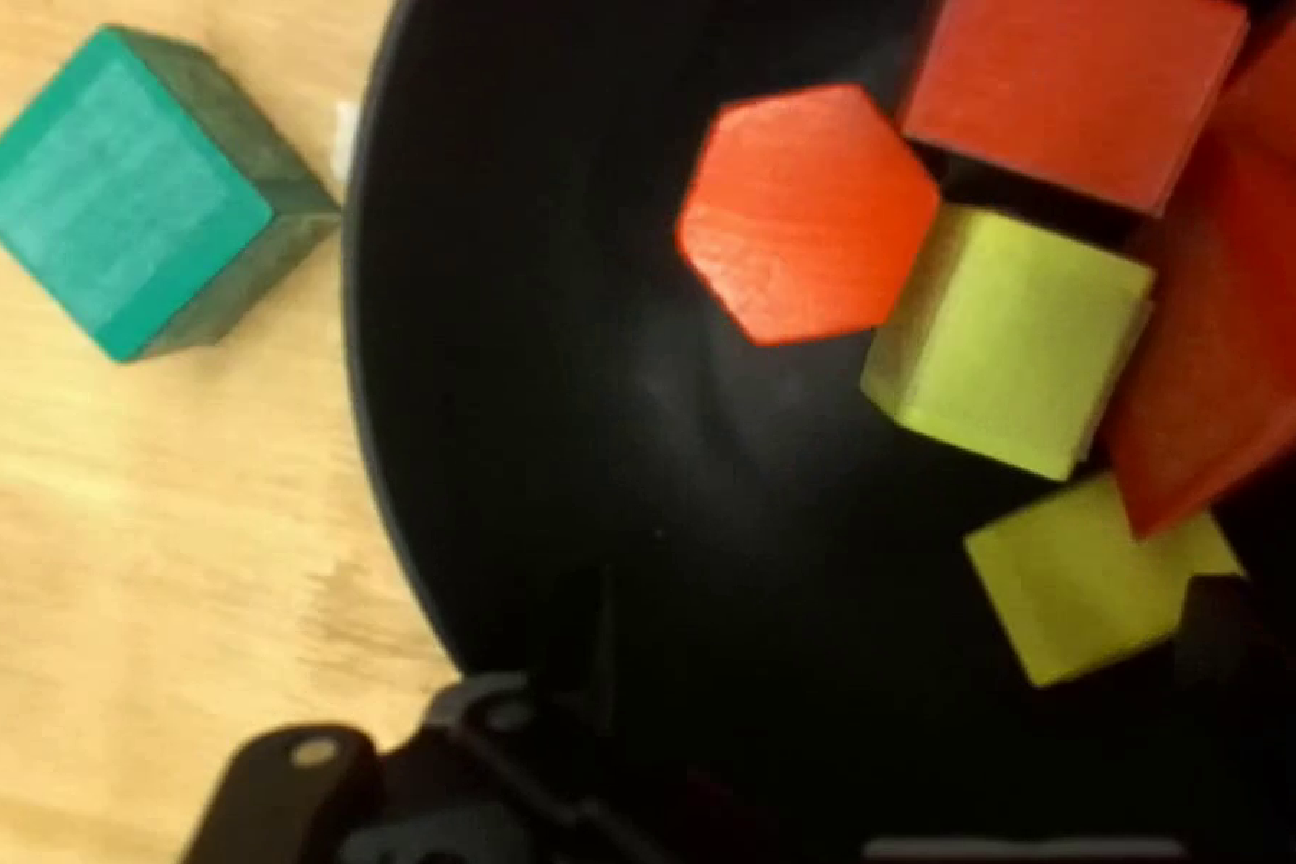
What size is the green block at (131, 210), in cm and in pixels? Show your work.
Real span ≈ 4.7 cm
Opposite edges: (46, 293), (248, 98)
Span in the image = √((248 − 46)² + (293 − 98)²) = 281 px
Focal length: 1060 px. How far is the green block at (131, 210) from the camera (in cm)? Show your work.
Depth = focal length × real span / span in the image = 1060 × 4.7 / 281 = 17.7 cm
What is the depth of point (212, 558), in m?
0.216
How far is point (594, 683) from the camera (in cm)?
12.7
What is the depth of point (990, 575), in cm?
18.2
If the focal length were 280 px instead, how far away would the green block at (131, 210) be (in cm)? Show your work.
Depth = focal length × real span / span in the image = 280 × 4.7 / 281 = 4.7 cm
